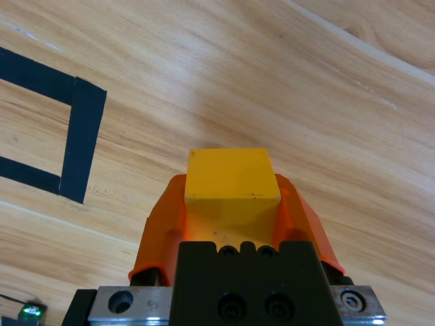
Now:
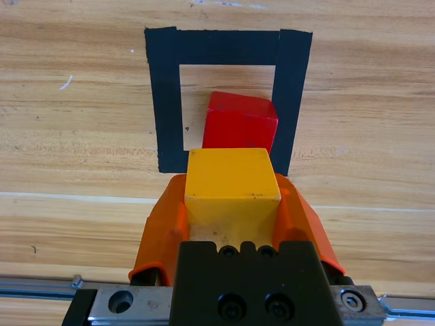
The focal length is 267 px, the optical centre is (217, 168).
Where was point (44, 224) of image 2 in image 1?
out of view
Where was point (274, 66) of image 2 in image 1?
[70, 106]
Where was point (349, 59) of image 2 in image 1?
[140, 126]
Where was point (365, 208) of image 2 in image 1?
hidden
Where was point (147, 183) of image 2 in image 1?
out of view
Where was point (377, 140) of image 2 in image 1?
hidden
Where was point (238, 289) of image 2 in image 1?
on the gripper
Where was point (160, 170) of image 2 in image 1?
out of view
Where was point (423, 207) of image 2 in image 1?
hidden
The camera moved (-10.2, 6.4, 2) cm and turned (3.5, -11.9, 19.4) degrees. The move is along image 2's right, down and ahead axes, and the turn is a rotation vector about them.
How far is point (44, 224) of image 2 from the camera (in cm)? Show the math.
Same point in image 1: out of view, so can't triangulate
Depth ≈ 24.9 cm
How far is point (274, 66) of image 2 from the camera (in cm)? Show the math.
Same point in image 1: (70, 106)
Lens distortion: small
Corrected for the turn = (70, 106) rotated by (-3.5, 11.9, -19.4) degrees = (127, 166)
Shift in x = 127 − 274 = -147 px
Pixels from centre = 127 − 217 = -90 px
Depth = (focal length × move right − pixels from centre × move ahead) / shift = (267 × (-10.2) − (-90) × 2) / (-147) = (-2723.4 − (-180)) / (-147) = -2543.4 / (-147) = 17.3 cm
